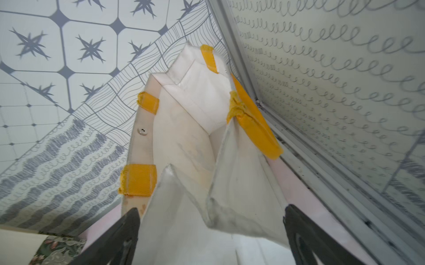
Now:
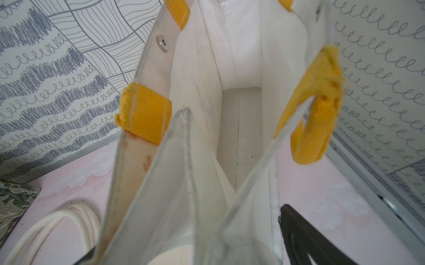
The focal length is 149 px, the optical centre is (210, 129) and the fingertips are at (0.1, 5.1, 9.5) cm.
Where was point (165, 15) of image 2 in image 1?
[141, 112]
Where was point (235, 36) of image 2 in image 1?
[197, 98]
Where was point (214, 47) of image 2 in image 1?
[188, 110]
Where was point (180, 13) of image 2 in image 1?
[151, 105]
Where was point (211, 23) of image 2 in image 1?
[178, 97]
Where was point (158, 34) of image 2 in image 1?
[138, 127]
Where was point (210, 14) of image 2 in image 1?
[176, 92]
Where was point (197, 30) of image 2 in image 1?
[168, 107]
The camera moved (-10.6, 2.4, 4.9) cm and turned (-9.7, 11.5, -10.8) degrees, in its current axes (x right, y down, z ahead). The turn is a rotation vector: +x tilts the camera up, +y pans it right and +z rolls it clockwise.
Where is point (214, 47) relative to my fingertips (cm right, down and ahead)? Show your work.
Match in image 1: (188, 110)
Lens distortion: small
With the camera's turn undone = (188, 110) rotated by (9.7, -11.5, 10.8) degrees = (162, 75)
Parallax in x = 162 - 214 = -52 px
Pixels from centre = 162 - 210 = -48 px
Depth = (focal length × move right - pixels from centre × move ahead) / parallax = (149 × (-10.6) - (-48) × 4.9) / (-52) = (-1579.4 - (-235.2)) / (-52) = -1344.2 / (-52) = 25.9 cm
Right of the camera ≈ 0.7 cm
Down from the camera ≈ -13.4 cm
Offset = (right, down, depth) - fingertips = (0.7, -13.4, 25.9) - (0.1, 5.1, 9.5) = (0.6, -18.5, 16.4) cm
If I closed now, would that point be between the fingertips? no
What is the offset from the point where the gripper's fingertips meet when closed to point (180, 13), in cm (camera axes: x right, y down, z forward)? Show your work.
Match in image 1: (151, 105)
Lens distortion: small
With the camera's turn undone = (151, 105) rotated by (9.7, -11.5, 10.8) degrees = (118, 58)
Parallax in x = 118 - 180 = -62 px
Pixels from centre = 118 - 210 = -92 px
Depth = (focal length × move right - pixels from centre × move ahead) / parallax = (149 × (-10.6) - (-92) × 4.9) / (-62) = (-1579.4 - (-450.8)) / (-62) = -1128.6 / (-62) = 18.2 cm
Right of the camera ≈ -3.7 cm
Down from the camera ≈ -13.3 cm
Offset = (right, down, depth) - fingertips = (-3.7, -13.3, 18.2) - (0.1, 5.1, 9.5) = (-3.8, -18.4, 8.7) cm
If I closed now, would that point be between the fingertips? no
